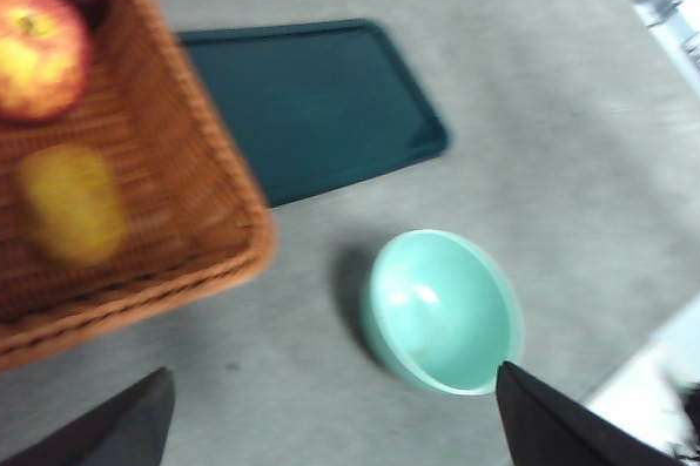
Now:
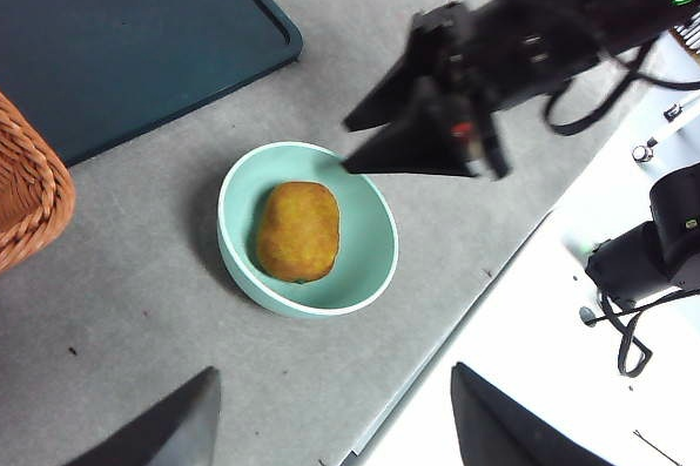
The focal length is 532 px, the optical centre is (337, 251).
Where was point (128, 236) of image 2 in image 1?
[288, 280]
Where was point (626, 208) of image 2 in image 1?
out of view
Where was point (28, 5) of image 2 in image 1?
[245, 75]
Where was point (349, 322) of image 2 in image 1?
[457, 402]
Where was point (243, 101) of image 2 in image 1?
[393, 183]
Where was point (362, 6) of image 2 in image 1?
[503, 117]
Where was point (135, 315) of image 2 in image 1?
[283, 348]
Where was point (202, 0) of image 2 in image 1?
[374, 93]
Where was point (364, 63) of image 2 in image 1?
[498, 168]
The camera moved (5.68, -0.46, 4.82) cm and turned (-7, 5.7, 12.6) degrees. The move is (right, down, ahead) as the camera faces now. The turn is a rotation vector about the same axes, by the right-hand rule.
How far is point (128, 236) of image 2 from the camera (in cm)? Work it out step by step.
Same point in image 1: (288, 280)
Lens distortion: small
With the camera's turn undone = (288, 280) rotated by (7, -5.7, -12.6) degrees = (235, 231)
Shift in x = 235 - 128 = 107 px
Pixels from centre = 235 - 337 = -102 px
Depth = (focal length · move right - pixels from centre · move ahead) / shift = (532 · 5.68 - (-102) · 4.82) / 107 = (3021.76 - (-491.64)) / 107 = 3513.4 / 107 = 32.8 cm
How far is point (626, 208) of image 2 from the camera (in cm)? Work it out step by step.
Same point in image 1: out of view, so can't triangulate
Depth ≈ 59.0 cm
